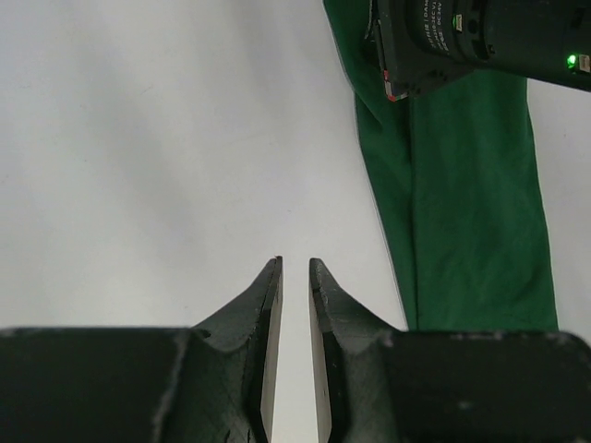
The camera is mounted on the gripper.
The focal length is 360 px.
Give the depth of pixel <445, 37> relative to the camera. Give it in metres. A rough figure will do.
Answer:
0.17 m from the camera.
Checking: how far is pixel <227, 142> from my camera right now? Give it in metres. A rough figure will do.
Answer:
The depth is 0.30 m.
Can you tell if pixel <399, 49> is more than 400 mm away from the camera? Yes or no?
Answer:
No.
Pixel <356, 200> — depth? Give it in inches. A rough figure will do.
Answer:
It's roughly 13 in from the lens.
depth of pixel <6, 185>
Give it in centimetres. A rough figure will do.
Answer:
Maybe 30 cm.
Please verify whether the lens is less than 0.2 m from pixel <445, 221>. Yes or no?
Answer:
No.
